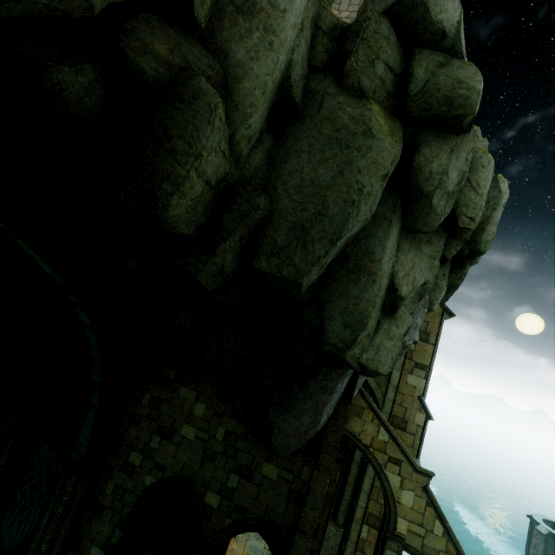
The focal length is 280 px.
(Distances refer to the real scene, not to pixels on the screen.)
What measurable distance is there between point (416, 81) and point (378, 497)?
1959 centimetres

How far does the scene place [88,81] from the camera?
4238 millimetres

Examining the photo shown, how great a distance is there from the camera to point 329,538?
17.4 meters

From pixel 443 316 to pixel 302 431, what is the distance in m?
13.0

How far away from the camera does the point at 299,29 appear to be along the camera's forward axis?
20.9 ft

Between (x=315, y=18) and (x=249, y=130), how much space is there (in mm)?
4034

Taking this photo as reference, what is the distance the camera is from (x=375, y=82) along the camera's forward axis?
7387mm

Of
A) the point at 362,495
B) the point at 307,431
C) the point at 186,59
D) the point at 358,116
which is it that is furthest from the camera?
the point at 362,495

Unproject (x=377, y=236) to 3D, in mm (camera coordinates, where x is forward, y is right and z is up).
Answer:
(7977, 2879, 1184)

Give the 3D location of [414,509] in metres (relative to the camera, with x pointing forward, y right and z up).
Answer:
(11.86, 5.84, -9.91)

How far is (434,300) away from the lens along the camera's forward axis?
11172mm

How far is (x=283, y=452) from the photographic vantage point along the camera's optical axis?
8.95 meters

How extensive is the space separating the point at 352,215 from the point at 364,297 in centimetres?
251

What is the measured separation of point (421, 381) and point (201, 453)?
13242 millimetres

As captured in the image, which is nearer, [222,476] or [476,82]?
[476,82]

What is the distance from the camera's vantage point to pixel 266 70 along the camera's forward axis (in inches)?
230

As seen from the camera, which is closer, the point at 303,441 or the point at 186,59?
the point at 186,59

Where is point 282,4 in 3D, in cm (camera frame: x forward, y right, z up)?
(561, 10, 551)

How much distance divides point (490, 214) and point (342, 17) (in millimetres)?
10429

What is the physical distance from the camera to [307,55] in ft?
23.1

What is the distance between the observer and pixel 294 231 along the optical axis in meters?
7.11

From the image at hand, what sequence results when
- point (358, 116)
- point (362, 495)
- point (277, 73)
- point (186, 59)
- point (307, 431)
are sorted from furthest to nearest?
1. point (362, 495)
2. point (307, 431)
3. point (358, 116)
4. point (277, 73)
5. point (186, 59)

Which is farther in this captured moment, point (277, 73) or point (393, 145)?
point (393, 145)
